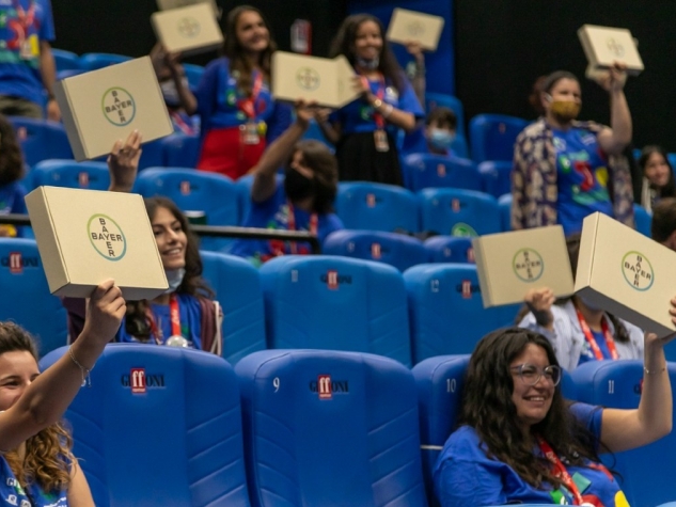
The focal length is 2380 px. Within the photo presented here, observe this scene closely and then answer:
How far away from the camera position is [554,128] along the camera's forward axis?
946 centimetres

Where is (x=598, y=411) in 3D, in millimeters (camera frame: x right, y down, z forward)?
(654, 397, 5996)

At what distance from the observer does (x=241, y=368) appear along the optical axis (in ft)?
18.0

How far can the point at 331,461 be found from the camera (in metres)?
5.47

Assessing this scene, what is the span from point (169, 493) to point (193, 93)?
7197 millimetres

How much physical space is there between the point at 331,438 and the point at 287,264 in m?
1.66

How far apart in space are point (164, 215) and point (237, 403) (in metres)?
0.79

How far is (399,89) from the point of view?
10793mm

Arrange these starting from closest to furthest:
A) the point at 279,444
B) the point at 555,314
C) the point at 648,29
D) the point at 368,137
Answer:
1. the point at 279,444
2. the point at 555,314
3. the point at 368,137
4. the point at 648,29

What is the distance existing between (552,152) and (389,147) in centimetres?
182

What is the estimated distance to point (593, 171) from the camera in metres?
9.36

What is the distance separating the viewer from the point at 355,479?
5513mm

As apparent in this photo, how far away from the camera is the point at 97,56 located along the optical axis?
14.6m

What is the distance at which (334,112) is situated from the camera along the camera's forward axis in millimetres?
10787

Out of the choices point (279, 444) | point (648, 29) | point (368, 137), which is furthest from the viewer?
point (648, 29)

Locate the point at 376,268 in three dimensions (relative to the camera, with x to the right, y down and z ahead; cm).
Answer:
(12, 5, 731)

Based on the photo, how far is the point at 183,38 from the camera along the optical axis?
10894 millimetres

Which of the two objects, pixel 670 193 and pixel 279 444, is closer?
pixel 279 444

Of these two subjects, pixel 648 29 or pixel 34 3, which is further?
pixel 648 29

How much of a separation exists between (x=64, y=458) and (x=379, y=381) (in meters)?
1.22

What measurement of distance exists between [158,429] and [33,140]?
563 cm

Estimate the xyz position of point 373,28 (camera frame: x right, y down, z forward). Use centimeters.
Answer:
(15, -99, 1048)

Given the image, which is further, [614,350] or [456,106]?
[456,106]
